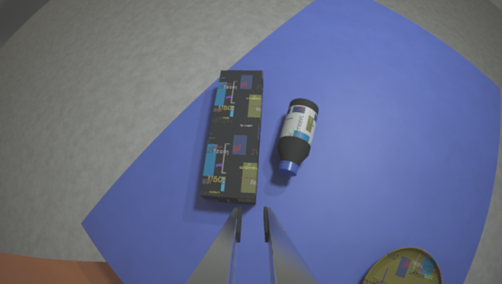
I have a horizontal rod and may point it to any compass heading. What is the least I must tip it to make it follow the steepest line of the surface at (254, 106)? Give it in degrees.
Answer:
0
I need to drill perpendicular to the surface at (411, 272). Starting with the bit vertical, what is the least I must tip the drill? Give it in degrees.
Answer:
0
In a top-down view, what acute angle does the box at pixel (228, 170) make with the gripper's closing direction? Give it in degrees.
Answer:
86
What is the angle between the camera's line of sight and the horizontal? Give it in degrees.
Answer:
65
